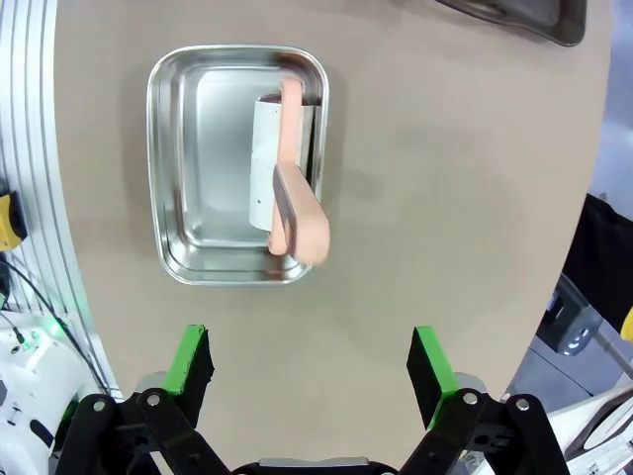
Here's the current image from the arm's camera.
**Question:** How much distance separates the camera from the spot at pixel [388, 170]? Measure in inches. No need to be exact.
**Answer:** 13 in.

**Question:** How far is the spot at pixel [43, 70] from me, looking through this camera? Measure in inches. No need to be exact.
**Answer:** 14 in.

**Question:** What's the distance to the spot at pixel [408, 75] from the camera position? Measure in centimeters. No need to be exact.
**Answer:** 28 cm.

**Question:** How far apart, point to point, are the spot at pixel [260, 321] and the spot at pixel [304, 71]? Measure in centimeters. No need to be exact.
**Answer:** 25 cm.

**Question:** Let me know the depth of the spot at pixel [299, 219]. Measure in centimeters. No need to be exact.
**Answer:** 16 cm.

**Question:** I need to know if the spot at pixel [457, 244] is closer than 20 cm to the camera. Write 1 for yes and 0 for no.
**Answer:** 0

